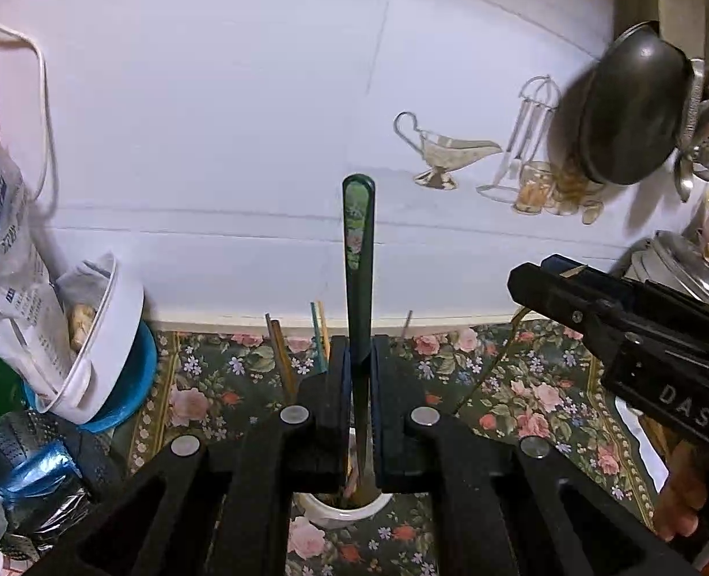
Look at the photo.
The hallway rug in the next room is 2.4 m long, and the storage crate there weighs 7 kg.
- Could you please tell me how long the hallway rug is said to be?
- The hallway rug is said to be 2.4 m long.
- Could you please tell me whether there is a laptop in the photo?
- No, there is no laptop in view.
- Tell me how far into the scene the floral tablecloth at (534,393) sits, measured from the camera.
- about 499 millimeters
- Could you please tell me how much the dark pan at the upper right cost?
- Sorry, I can't tell its price.
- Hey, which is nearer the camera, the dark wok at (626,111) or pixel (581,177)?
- the dark wok at (626,111)
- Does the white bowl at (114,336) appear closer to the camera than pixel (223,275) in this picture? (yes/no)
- yes
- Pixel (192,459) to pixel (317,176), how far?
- about 317 millimeters
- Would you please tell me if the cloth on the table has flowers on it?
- Yes, the cloth has a flower pattern.
